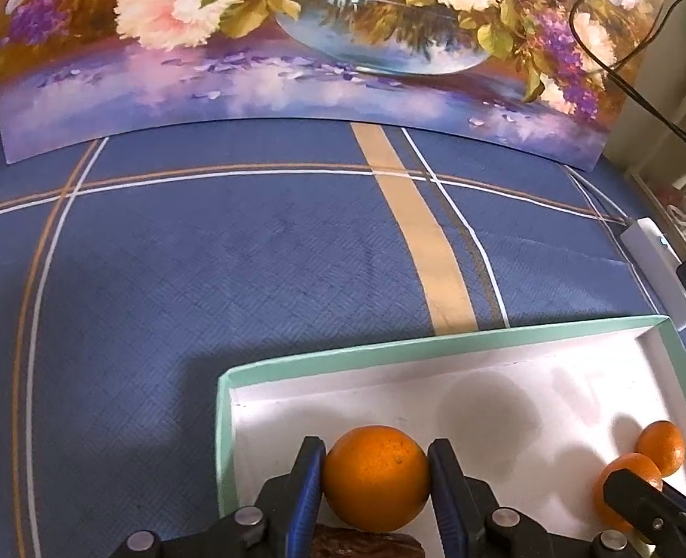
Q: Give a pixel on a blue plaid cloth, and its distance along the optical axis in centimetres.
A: column 185, row 289, 15.9 centimeters
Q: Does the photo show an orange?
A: yes
